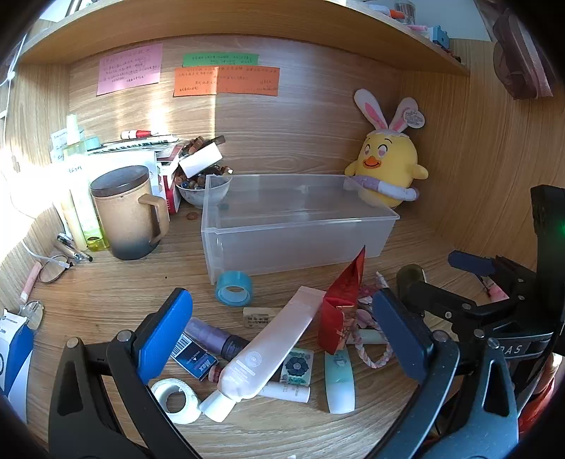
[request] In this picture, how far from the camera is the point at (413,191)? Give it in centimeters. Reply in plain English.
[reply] The point at (413,191) sits 37.8 cm from the camera.
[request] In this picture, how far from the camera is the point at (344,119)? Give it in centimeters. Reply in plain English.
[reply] The point at (344,119) sits 44.9 cm from the camera.
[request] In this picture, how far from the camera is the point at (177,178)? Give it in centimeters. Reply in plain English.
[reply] The point at (177,178) sits 35.3 cm from the camera.
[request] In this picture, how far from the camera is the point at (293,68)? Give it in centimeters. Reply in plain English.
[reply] The point at (293,68) sits 35.8 cm from the camera.
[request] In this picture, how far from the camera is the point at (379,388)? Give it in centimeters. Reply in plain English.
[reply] The point at (379,388) sits 14.6 cm from the camera.
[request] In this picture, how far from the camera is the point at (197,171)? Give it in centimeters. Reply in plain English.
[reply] The point at (197,171) sits 35.1 cm from the camera.
